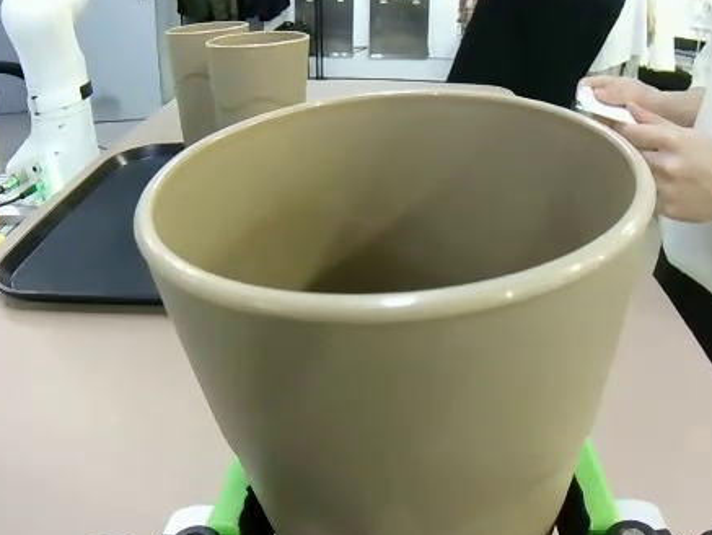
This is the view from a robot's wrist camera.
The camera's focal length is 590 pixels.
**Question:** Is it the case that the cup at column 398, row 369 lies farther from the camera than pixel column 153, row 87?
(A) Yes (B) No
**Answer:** B

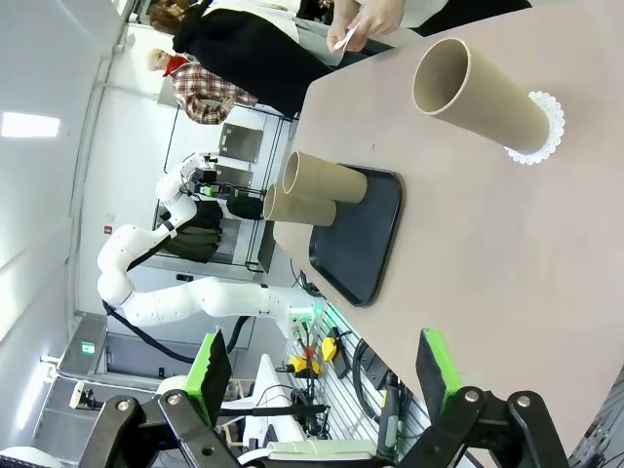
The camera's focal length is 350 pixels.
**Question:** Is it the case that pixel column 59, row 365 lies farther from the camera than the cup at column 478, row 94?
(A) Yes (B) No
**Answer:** A

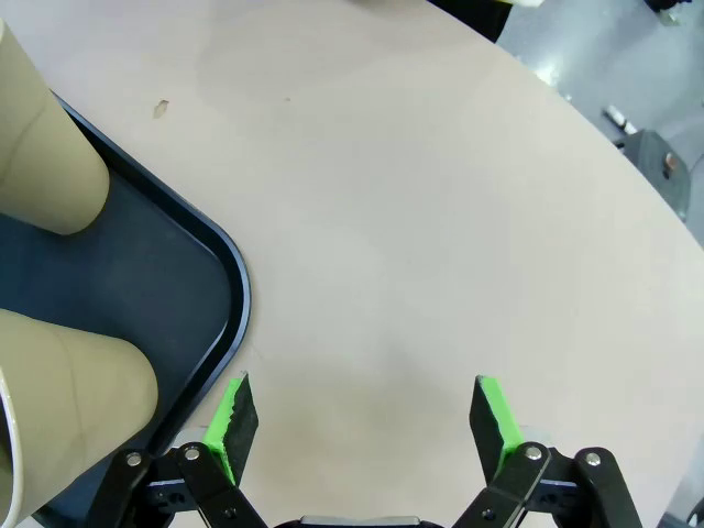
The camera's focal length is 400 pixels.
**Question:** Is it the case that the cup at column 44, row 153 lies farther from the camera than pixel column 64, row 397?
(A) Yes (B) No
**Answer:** A

